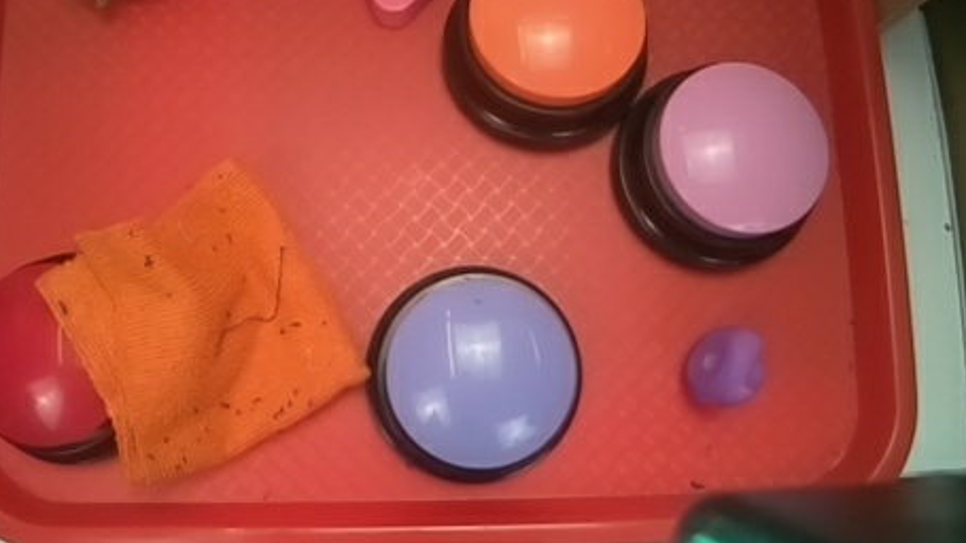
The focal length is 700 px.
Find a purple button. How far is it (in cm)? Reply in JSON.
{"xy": [474, 370], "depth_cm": 26.0}
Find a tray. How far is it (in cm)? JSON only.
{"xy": [408, 172], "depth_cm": 29.7}
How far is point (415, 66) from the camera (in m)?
0.30
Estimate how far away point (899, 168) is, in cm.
30.7
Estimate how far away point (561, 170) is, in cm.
29.8
